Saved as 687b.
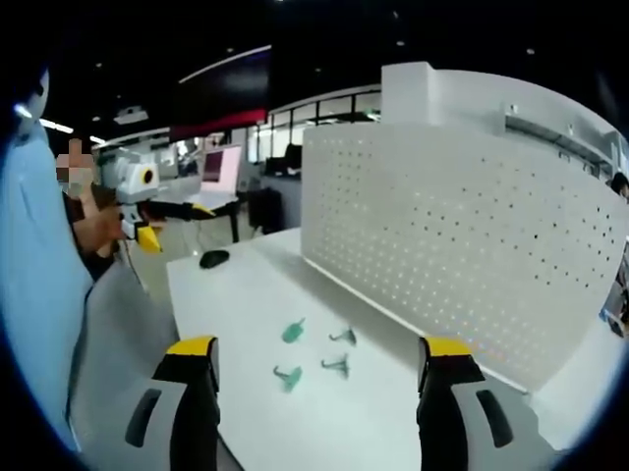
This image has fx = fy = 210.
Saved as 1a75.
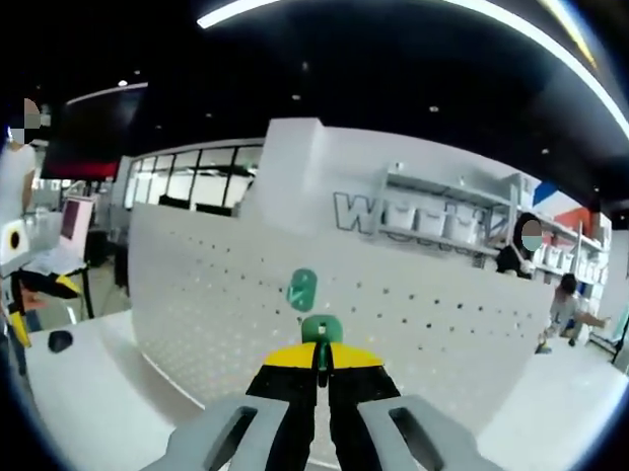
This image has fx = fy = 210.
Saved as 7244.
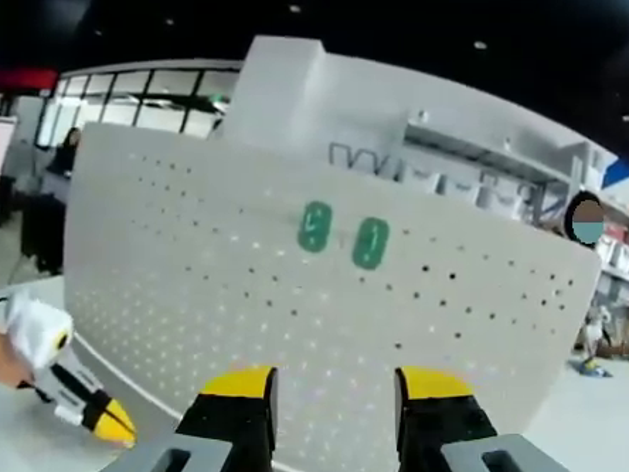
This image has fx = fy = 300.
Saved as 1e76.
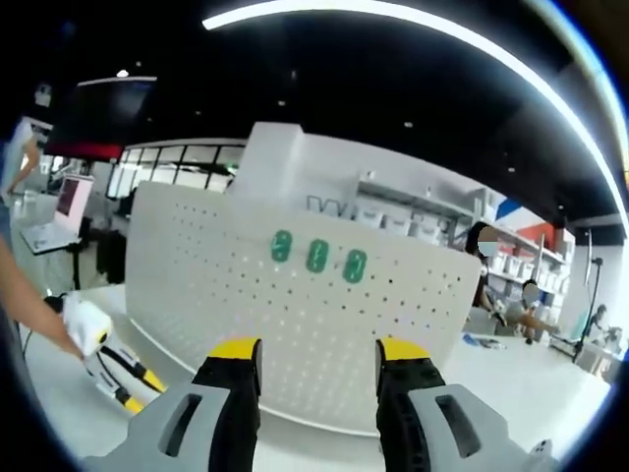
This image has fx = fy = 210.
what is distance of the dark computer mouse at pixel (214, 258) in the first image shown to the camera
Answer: 21.5 inches.
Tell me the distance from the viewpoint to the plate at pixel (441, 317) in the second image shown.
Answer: 6.7 inches.
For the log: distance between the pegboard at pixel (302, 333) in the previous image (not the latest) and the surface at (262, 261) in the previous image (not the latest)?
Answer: 3.1 inches.
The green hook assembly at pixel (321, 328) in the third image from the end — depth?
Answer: 4.9 inches.
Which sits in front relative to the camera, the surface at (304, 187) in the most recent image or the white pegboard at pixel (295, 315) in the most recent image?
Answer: The white pegboard at pixel (295, 315) in the most recent image.
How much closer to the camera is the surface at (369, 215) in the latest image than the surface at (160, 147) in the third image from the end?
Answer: 80.7 inches.
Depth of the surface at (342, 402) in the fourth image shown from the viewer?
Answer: 10.7 inches.
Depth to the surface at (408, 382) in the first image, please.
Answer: 10.0 inches.
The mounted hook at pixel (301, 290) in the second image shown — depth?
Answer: 8.3 inches.
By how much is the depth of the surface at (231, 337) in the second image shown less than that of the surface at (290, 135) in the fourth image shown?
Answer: 93.8 inches.
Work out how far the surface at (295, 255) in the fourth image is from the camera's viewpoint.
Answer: 11.2 inches.
